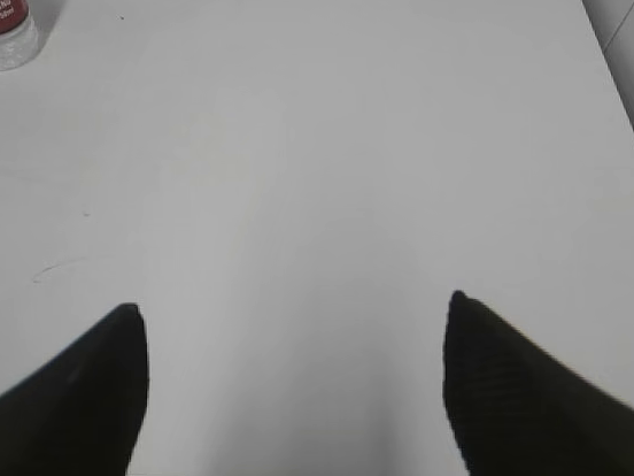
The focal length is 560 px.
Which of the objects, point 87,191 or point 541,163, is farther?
point 541,163

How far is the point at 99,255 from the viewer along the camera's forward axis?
0.37 m

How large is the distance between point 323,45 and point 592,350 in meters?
0.33

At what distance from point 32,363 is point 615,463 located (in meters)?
0.34

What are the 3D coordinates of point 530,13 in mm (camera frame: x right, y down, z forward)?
(215, -227, 573)

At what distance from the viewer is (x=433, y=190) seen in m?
0.43

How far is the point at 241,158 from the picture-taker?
43.2cm

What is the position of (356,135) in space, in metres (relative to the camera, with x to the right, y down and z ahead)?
(0.032, -0.084, 0.458)

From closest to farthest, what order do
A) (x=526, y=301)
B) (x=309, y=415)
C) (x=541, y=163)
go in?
(x=309, y=415) → (x=526, y=301) → (x=541, y=163)

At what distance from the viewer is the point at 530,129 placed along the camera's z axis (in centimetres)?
48.0

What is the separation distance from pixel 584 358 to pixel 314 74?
1.004ft

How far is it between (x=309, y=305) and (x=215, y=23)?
0.30m

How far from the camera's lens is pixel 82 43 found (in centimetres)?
48.5

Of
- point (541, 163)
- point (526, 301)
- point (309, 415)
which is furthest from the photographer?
point (541, 163)

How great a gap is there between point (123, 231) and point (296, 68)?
0.21 metres

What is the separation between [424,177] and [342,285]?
119 mm

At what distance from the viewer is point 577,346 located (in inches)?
14.72

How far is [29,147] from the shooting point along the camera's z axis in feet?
1.36

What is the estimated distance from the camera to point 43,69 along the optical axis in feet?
1.52

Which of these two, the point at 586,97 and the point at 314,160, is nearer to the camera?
the point at 314,160

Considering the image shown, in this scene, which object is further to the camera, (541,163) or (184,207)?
(541,163)

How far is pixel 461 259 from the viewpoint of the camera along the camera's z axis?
1.317ft

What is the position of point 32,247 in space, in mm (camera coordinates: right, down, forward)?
(-188, 6, 372)
